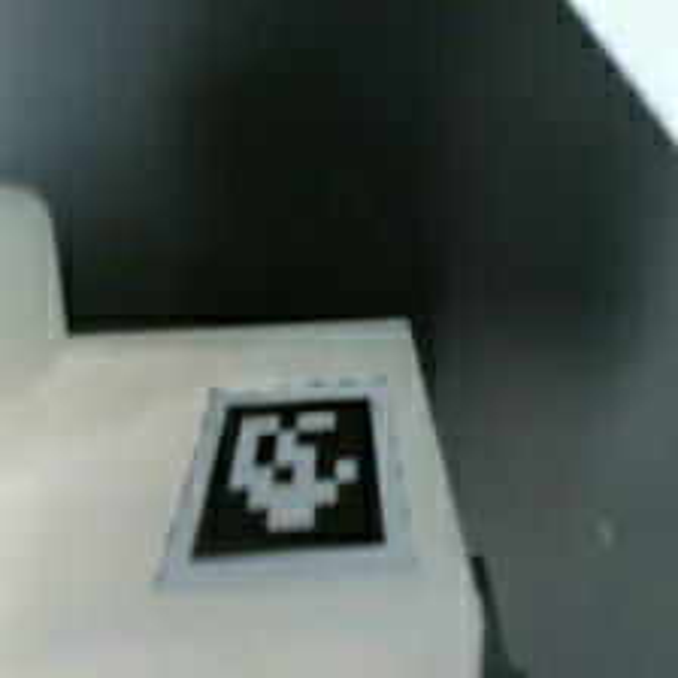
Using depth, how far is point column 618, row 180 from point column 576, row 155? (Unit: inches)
approx. 0.4in
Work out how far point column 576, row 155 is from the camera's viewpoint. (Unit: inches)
approx. 3.7in
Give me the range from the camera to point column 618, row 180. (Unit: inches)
approx. 3.7in
